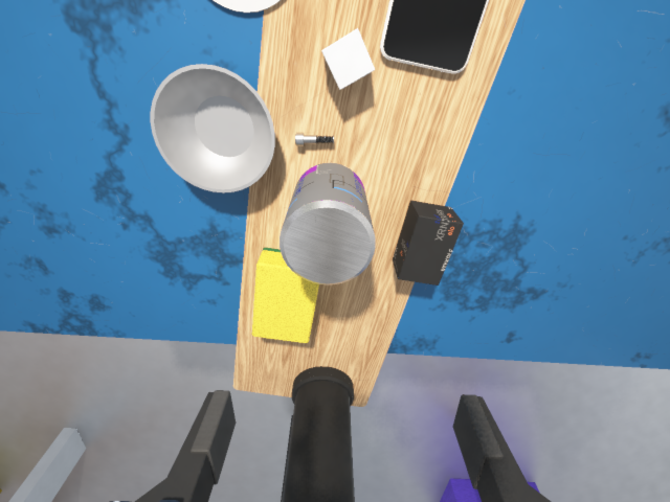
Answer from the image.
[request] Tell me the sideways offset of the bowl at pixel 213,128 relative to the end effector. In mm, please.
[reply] 120 to the left
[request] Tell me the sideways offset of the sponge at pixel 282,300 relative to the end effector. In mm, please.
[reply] 65 to the left
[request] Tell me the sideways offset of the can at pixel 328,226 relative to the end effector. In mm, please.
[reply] 10 to the left
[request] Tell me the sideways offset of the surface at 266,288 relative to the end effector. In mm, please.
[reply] 81 to the left
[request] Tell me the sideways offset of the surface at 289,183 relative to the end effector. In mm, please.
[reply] 53 to the left
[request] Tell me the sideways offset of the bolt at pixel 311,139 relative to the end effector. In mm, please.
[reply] 28 to the left
